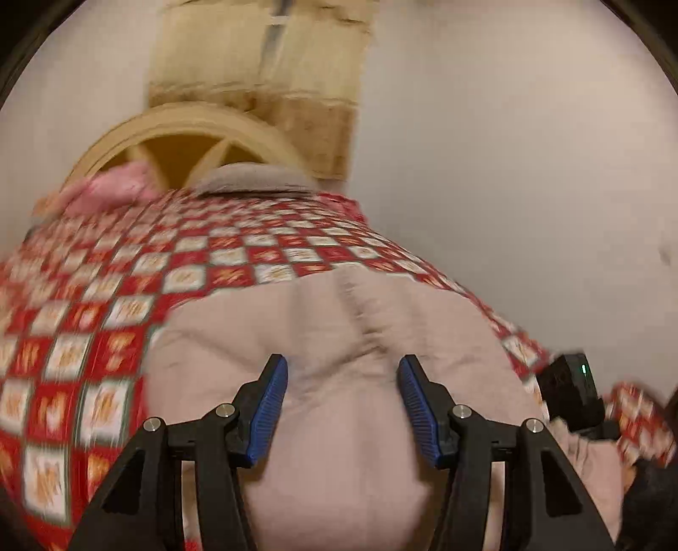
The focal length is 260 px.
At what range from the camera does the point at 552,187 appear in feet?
2.984

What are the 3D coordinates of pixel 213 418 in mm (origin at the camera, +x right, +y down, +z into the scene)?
(-39, 38, 66)

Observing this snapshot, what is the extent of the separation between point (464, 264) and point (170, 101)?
2.075 m

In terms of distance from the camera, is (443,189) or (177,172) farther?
(443,189)

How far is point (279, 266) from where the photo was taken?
1.973ft

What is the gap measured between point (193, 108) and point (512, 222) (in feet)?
6.233

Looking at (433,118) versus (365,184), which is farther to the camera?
(365,184)

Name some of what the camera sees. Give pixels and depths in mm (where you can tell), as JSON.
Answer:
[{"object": "beige puffer jacket", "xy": [263, 322]}, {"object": "dark sleeve", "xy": [653, 500]}, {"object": "grey pillow", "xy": [254, 180], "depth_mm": 1181}, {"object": "round cream headboard", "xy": [187, 140], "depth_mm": 1131}, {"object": "pink pillow", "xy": [110, 191]}]

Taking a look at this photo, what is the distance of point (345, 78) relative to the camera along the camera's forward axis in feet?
4.342

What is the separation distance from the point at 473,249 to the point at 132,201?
5.997 ft

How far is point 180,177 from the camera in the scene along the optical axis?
4.034ft

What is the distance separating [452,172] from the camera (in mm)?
1456

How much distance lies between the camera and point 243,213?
3.139 feet

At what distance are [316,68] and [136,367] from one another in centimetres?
182.6

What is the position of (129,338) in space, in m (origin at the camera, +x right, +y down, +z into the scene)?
(-0.311, 0.069, 0.289)

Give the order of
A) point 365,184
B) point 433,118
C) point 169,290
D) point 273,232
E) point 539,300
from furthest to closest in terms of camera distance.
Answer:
point 365,184, point 433,118, point 539,300, point 273,232, point 169,290

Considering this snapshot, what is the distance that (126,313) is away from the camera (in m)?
0.331

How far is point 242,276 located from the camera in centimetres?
52.1
